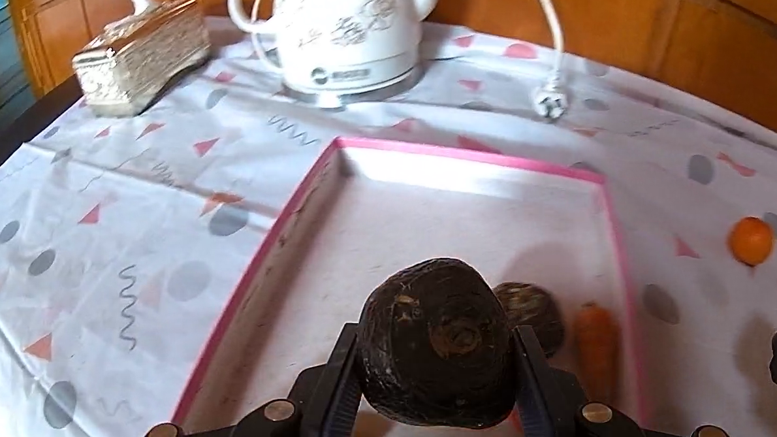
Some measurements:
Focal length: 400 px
Moving sideways at a steady speed, the pink tray at 617,271 would exit the picture quickest by heading which way, right or left?
right
From the viewpoint of someone looking out from the camera, is the pink tray at 617,271 on their left or right?
right
Someone sees this photo reflected in a mirror. Which half, left or right, should they look at to find the part of the cloth at 113,230?
right
